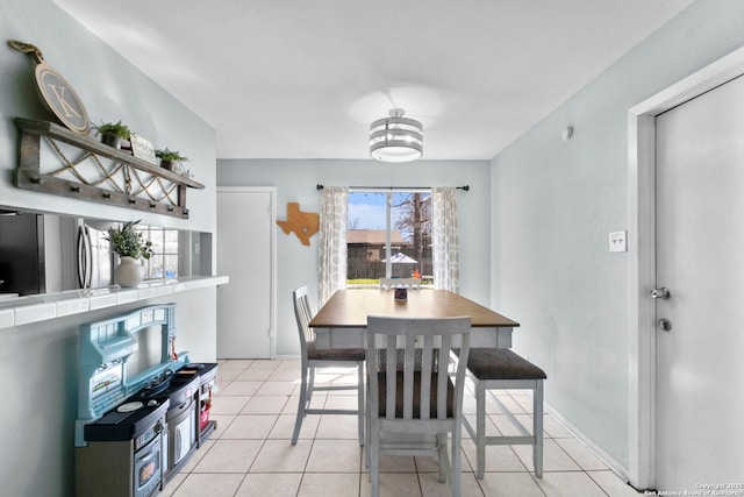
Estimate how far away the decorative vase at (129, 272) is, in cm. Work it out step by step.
Edges: (128, 256), (128, 288)
Physical size ≈ 17.1 cm
Apparent size = 288 - 256 = 32 px
Focal length ≈ 360 px
Distance from the camera = focal length · physical size / apparent size = 360 · 17.1 / 32 = 192.4 cm
